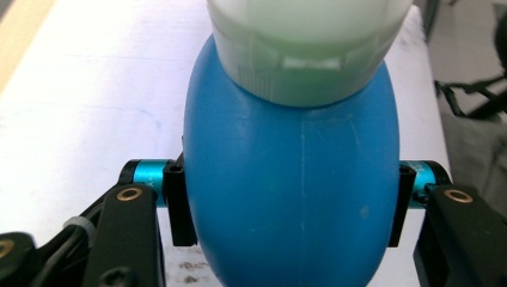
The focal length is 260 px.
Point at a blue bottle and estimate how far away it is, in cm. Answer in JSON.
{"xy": [291, 168], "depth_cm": 6.5}
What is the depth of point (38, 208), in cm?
25.3
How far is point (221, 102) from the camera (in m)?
0.069
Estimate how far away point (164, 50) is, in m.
0.325
